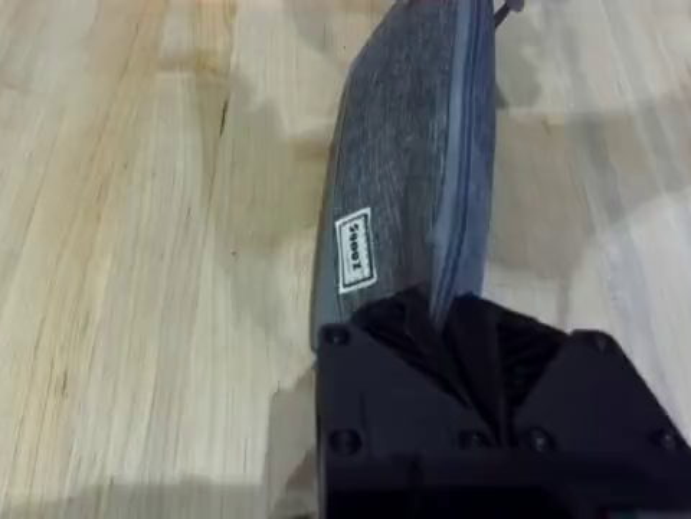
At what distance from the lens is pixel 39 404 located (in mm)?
224

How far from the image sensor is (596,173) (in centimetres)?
34.7

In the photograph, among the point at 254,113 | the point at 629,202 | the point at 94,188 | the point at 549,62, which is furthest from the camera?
the point at 549,62

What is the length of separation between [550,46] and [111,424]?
1.250 feet

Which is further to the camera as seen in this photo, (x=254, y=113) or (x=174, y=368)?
(x=254, y=113)

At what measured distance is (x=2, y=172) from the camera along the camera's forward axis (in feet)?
0.890

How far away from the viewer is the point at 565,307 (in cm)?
29.7

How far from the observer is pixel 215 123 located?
0.311 metres

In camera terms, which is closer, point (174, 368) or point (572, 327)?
point (174, 368)

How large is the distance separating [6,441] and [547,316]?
271mm

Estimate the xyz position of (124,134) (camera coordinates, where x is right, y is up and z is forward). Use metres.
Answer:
(-0.128, 0.072, 0.296)

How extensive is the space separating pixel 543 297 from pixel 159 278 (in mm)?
207

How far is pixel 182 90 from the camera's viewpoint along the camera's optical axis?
31.8 centimetres

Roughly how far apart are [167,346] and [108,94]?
0.164 meters

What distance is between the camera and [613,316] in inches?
11.82

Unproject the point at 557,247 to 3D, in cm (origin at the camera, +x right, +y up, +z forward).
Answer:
(12.3, 0.7, 31.5)

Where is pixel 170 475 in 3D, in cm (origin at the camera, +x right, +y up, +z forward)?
(-7.6, -9.4, 22.2)

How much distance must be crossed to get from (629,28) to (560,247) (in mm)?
221

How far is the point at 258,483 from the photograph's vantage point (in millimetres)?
228

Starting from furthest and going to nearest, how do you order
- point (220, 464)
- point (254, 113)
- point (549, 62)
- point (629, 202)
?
point (549, 62), point (629, 202), point (254, 113), point (220, 464)

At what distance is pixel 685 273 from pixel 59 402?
0.346 m

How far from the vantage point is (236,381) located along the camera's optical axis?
0.245 metres

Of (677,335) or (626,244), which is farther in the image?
(626,244)
